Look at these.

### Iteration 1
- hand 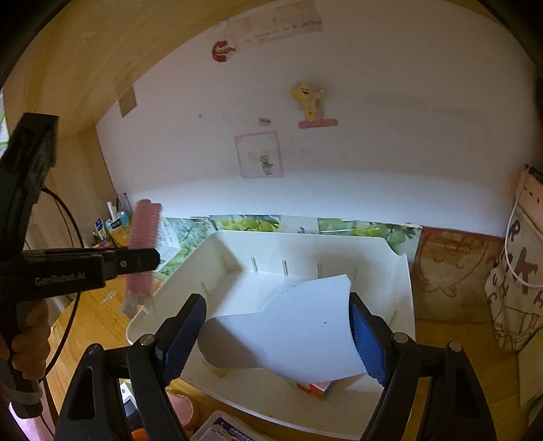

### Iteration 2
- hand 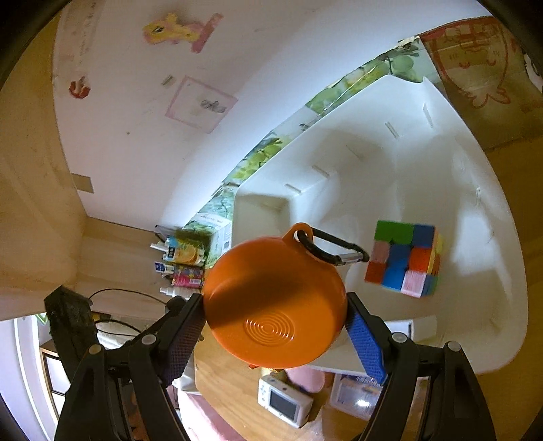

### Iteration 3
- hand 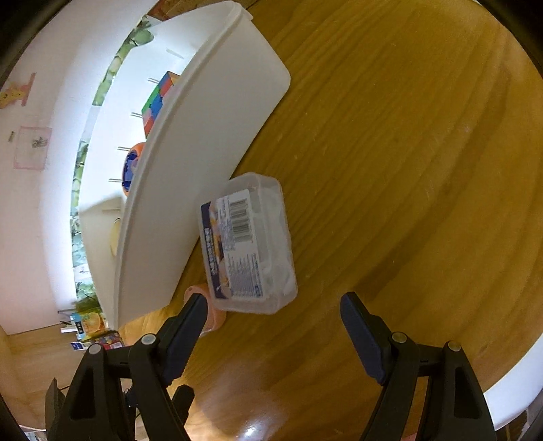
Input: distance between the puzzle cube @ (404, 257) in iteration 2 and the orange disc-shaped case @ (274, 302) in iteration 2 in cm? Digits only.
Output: 9.9
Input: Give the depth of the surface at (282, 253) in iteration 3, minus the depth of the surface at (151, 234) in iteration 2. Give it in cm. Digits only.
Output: -49.8
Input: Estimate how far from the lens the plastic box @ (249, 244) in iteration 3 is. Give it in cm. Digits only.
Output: 12.3
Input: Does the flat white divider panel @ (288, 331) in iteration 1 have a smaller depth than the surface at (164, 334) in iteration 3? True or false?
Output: False
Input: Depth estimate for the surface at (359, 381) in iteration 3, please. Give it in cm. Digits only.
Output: 12.6
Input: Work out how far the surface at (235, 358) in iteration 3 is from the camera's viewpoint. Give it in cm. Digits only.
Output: 18.9
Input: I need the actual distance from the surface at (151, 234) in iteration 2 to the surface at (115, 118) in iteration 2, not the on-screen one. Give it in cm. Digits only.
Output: 48.9
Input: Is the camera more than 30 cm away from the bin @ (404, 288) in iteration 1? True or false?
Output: False
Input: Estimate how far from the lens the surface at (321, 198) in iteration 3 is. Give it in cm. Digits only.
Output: 13.4
